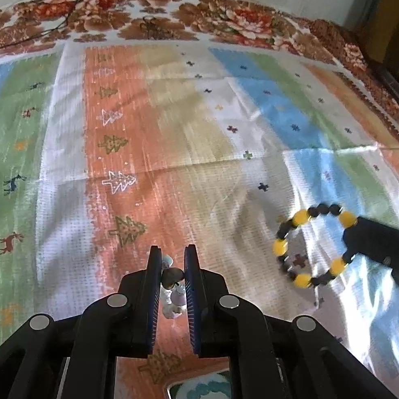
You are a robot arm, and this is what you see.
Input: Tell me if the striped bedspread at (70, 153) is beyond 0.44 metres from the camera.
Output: No.
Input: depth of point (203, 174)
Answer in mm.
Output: 332
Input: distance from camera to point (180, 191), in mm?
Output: 311
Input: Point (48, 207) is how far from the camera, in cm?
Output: 25.4
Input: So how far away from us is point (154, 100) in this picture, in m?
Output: 0.403
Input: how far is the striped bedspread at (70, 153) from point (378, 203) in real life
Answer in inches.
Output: 20.9
